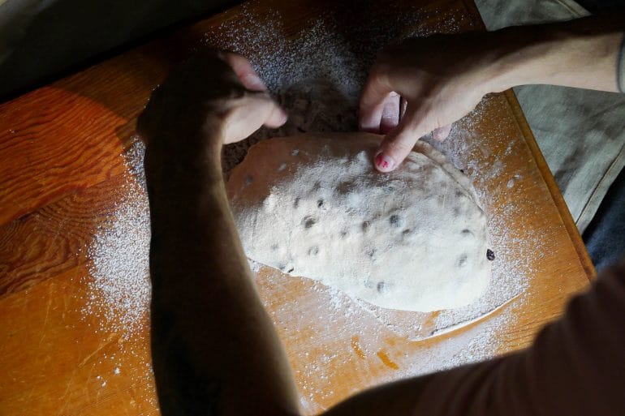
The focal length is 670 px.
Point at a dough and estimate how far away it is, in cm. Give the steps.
Location: (364, 220)
Endpoints: (230, 179), (488, 259)
Size in the image = sqrt((488 - 230)^2 + (259 - 179)^2) = 270 px
Physical size: about 28.0 cm
Depth = focal length * physical size / size in the image = 670 * 28.0 / 270 = 69.5 cm
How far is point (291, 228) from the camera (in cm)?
69.3
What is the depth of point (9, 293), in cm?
76.5
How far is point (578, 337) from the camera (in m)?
0.381
